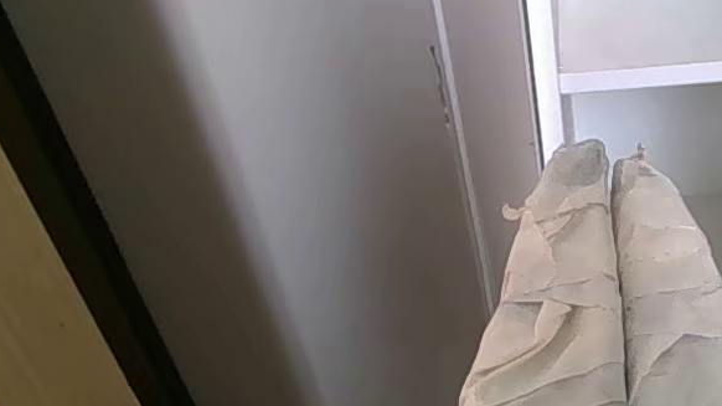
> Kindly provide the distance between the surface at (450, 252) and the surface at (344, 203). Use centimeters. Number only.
7.0
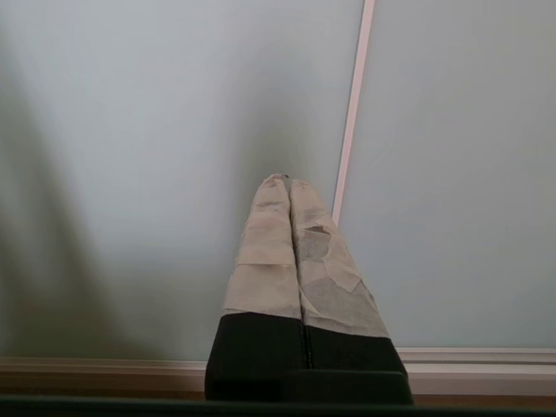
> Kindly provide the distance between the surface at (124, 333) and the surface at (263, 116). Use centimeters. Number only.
57.4
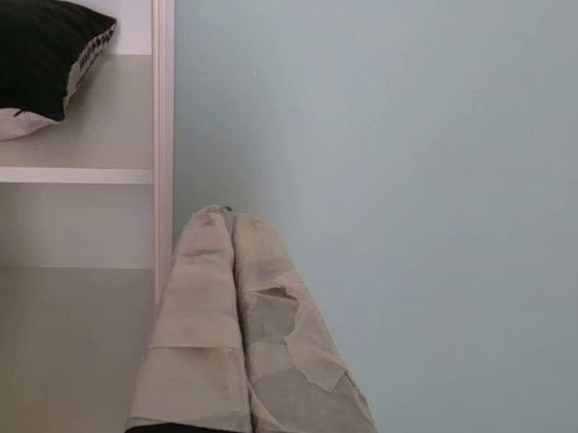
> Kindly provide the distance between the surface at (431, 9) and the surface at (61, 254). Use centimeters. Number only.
77.9
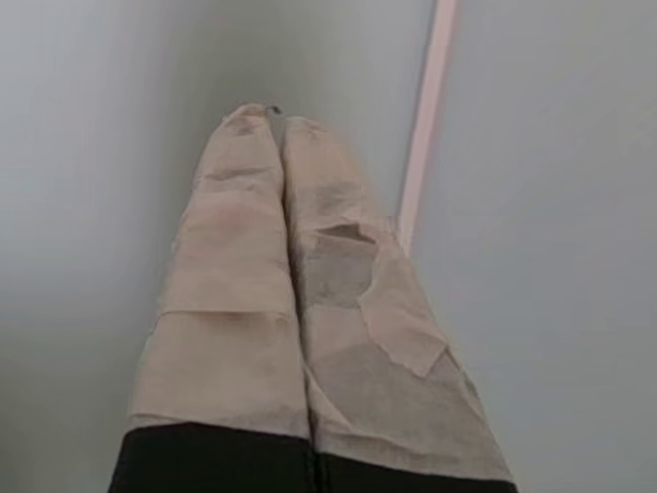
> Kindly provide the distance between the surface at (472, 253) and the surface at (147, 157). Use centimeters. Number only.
28.4
